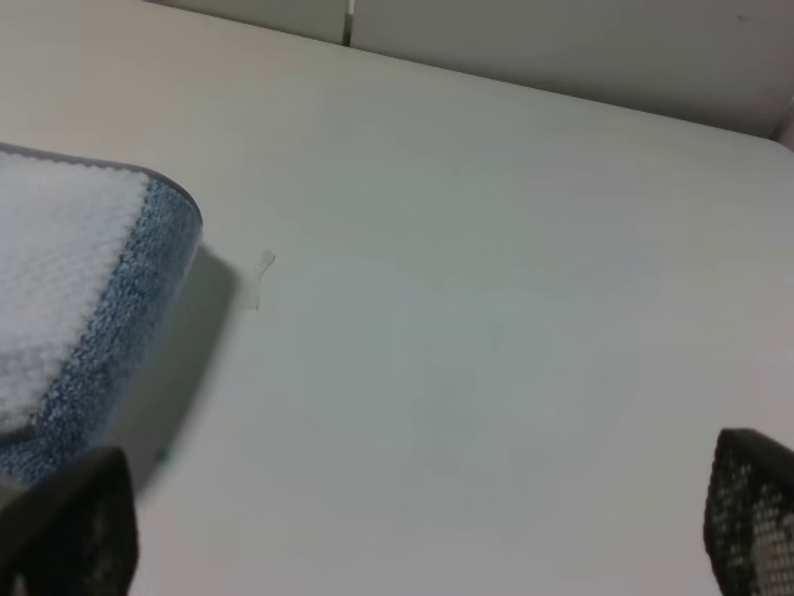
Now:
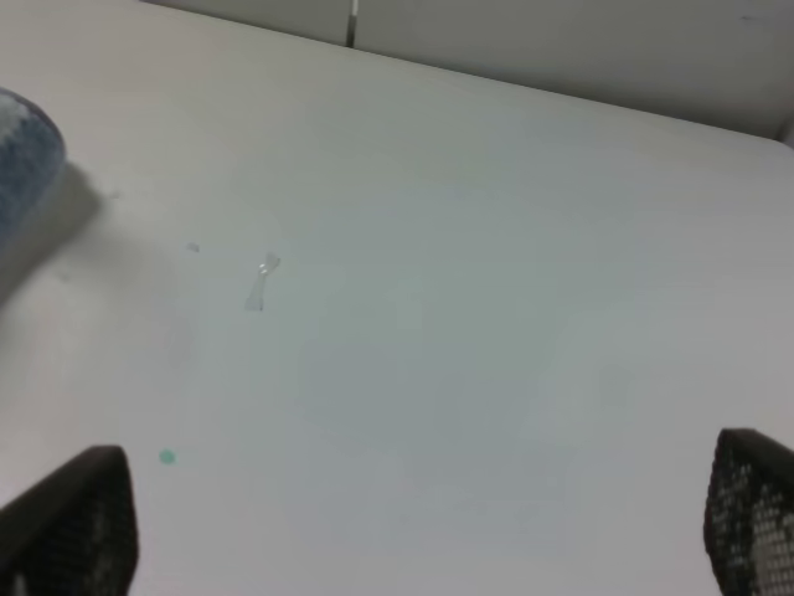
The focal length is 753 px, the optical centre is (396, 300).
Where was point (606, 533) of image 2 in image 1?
[603, 531]
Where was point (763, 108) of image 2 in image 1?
[761, 108]
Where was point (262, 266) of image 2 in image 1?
[258, 263]
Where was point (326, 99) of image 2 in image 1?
[324, 98]
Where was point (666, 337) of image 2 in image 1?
[664, 336]
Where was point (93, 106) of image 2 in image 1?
[90, 103]
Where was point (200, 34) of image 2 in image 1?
[198, 32]
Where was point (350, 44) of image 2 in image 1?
[347, 42]
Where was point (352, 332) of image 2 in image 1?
[349, 330]
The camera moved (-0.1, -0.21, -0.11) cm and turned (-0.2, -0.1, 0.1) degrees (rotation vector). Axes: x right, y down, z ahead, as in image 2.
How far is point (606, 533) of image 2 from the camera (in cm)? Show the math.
Same point in image 1: (603, 531)
Lens distortion: small
With the camera's turn undone = (603, 531) rotated by (0.2, 0.1, -0.1) degrees = (605, 528)
Parallax in y = 528 - 533 = -5 px, too small to triangulate
Depth by eye ~ 32.2 cm
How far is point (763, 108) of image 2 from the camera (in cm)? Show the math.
Same point in image 1: (761, 108)
Lens distortion: small
With the camera's turn undone = (761, 108) rotated by (0.2, 0.1, -0.1) degrees = (763, 104)
Parallax in y = 104 - 108 = -4 px, too small to triangulate
Depth by eye ~ 60.5 cm
